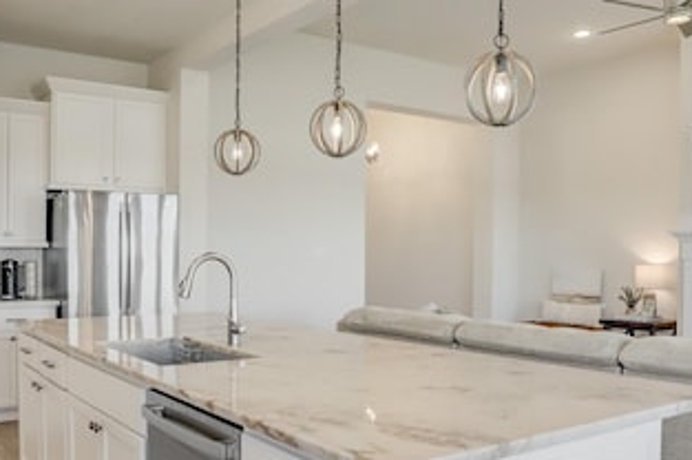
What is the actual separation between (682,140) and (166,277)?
14.6 feet

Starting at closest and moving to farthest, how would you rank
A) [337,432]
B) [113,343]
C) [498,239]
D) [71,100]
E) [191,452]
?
[337,432] < [191,452] < [113,343] < [71,100] < [498,239]

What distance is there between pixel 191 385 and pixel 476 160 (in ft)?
21.9

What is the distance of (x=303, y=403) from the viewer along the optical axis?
67.7 inches

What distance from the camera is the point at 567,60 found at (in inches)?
288

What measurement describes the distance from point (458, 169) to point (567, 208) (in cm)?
140

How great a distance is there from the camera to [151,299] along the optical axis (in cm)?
523

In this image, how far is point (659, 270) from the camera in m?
6.91

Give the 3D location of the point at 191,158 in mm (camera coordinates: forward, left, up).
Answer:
(5567, 1235, 559)

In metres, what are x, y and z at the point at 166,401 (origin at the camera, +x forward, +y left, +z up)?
(2.00, 0.52, -0.50)

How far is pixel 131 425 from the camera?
7.13 feet

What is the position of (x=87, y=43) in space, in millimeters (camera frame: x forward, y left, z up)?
(5597, 2070, 1478)

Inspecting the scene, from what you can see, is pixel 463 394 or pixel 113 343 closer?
pixel 463 394

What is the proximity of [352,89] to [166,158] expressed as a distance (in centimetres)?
196

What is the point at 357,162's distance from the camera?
683 cm

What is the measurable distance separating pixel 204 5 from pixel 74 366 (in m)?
2.99

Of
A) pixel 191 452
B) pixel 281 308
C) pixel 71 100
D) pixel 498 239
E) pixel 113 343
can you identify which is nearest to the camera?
pixel 191 452

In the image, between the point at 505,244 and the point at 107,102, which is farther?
the point at 505,244

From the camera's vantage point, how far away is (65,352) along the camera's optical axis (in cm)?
275

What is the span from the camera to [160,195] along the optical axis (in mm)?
5333

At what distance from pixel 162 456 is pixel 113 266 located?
328 cm

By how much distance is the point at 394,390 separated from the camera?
1.92 m
